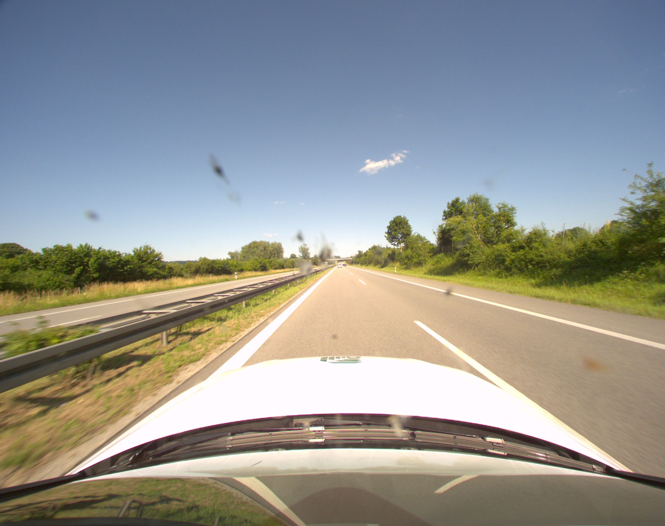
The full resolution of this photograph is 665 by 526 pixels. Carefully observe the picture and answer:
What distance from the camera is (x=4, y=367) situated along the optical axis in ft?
7.28

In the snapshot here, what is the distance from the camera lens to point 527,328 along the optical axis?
5570 millimetres

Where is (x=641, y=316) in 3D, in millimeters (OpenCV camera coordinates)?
(8188, 1460, 6706)

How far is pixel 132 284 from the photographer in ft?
87.3

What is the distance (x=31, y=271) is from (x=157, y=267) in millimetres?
12677

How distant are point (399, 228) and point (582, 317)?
158 ft

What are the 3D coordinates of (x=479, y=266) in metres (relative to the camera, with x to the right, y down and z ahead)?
(12.94, 0.45, 22.55)

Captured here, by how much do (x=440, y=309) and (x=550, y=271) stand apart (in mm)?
11063

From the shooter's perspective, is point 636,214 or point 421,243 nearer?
point 636,214

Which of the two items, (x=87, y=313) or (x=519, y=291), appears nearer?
(x=87, y=313)

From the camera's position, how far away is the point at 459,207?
32.3 m

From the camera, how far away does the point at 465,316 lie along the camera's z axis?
6957 millimetres

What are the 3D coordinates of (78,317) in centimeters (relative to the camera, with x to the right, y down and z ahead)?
(-947, 202, 911)

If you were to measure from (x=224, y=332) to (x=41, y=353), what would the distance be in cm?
319

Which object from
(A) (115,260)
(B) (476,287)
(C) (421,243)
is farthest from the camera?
(C) (421,243)

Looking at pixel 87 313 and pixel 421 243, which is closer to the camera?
pixel 87 313

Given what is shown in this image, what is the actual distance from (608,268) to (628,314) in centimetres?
670

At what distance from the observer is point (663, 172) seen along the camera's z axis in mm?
9646

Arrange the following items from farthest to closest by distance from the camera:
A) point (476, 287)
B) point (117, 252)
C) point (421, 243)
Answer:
1. point (421, 243)
2. point (117, 252)
3. point (476, 287)

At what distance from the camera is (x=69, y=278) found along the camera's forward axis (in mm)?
22685

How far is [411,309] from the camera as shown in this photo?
805 cm

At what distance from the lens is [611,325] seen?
5.78 m

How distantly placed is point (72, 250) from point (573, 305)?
3512cm
